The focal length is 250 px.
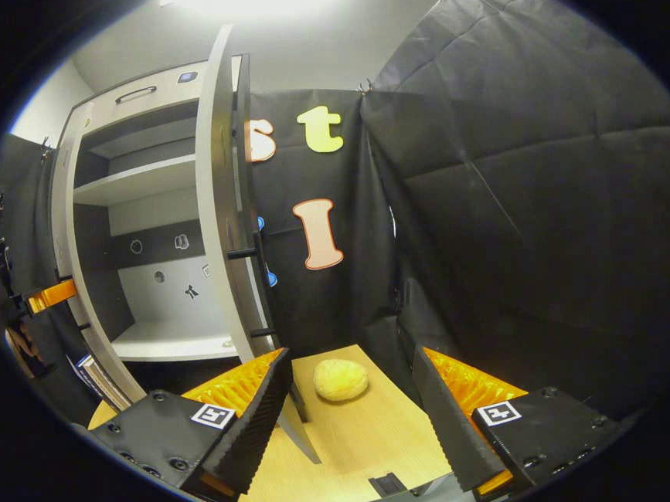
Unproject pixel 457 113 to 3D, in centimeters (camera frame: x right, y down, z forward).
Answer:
(28.2, -37.2, 45.7)

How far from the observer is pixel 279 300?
0.948 metres

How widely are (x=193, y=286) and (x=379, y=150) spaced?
0.870m

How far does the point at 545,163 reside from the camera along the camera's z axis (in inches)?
11.50

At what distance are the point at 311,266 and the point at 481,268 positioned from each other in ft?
2.049

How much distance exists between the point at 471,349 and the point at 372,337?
0.499 meters

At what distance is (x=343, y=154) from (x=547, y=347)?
1035mm

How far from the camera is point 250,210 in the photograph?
404 millimetres

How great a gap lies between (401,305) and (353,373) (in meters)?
0.487

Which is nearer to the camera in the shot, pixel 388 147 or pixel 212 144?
pixel 212 144

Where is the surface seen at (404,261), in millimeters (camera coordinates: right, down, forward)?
(292, 51, 1022)

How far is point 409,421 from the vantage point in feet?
1.685

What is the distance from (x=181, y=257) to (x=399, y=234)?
805 millimetres

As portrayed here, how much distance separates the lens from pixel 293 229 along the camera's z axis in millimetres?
946

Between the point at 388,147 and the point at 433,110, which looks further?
the point at 388,147

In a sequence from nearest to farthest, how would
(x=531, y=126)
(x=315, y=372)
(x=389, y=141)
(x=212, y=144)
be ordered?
1. (x=212, y=144)
2. (x=531, y=126)
3. (x=315, y=372)
4. (x=389, y=141)

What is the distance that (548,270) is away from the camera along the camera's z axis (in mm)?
343

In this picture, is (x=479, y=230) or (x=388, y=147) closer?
(x=479, y=230)

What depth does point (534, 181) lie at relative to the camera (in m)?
0.329

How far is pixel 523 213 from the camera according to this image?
37.6 cm

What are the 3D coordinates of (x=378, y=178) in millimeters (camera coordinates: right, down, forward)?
(178, -346, 991)

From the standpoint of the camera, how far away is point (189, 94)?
33.0 cm

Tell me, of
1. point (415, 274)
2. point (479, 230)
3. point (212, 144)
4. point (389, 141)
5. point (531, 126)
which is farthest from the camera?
point (415, 274)
